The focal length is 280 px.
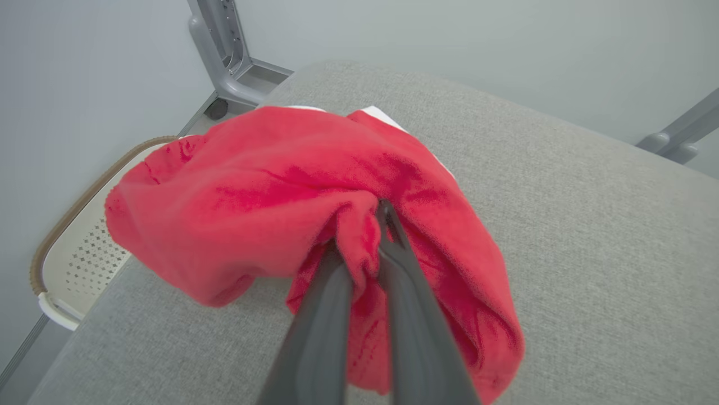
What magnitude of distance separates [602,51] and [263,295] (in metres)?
0.629

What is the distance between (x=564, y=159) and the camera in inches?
10.11

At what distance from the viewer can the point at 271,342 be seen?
16.2 centimetres

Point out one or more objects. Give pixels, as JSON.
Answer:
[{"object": "red garment", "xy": [253, 190]}]

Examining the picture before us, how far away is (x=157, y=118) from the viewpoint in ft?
1.720

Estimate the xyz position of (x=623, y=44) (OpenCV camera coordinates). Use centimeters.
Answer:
(43.6, -24.4, 42.8)

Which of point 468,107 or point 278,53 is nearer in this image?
point 468,107

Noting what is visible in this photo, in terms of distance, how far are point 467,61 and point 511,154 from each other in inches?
15.01

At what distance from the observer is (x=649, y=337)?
0.566 feet

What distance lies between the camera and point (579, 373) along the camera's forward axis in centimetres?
16.0

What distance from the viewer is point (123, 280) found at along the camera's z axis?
0.188 meters

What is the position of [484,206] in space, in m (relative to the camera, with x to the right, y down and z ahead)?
(0.099, 0.010, 0.217)

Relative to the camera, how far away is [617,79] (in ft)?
1.545

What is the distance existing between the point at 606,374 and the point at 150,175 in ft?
1.101

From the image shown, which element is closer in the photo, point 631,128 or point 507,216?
point 507,216

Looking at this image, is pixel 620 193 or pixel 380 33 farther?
pixel 380 33

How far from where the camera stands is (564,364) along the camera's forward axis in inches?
6.40

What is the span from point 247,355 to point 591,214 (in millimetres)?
277
